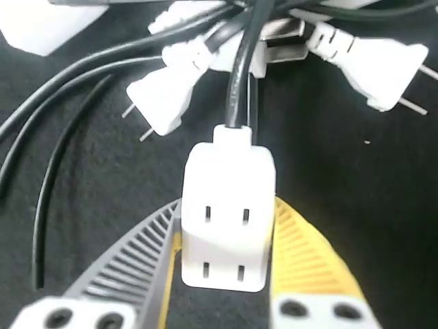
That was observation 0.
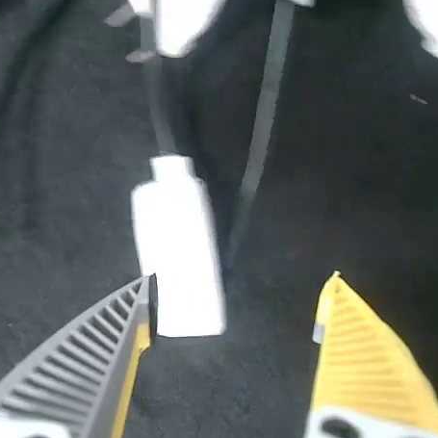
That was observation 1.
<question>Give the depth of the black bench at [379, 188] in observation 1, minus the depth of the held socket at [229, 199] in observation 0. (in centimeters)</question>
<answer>5 cm</answer>
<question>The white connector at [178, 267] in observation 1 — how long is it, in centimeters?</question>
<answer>6 cm</answer>
